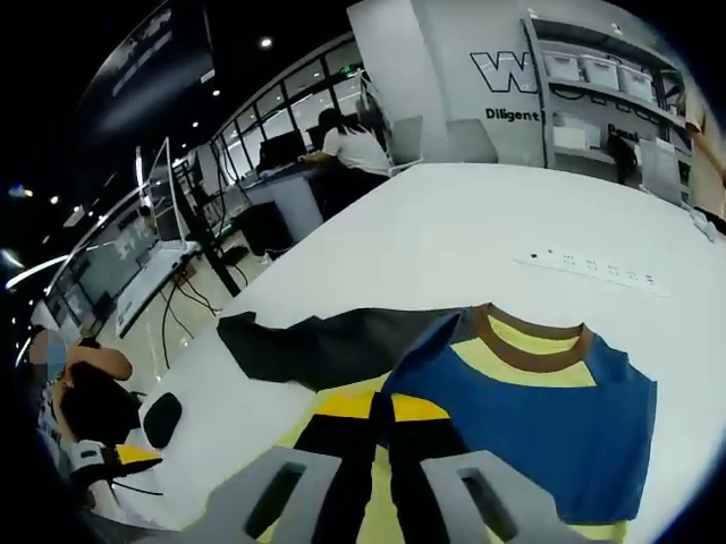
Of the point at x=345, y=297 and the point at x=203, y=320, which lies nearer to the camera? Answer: the point at x=345, y=297
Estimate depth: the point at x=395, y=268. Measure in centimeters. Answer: 36.8 cm
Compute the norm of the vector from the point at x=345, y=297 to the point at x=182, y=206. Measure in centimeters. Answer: 51.7 cm
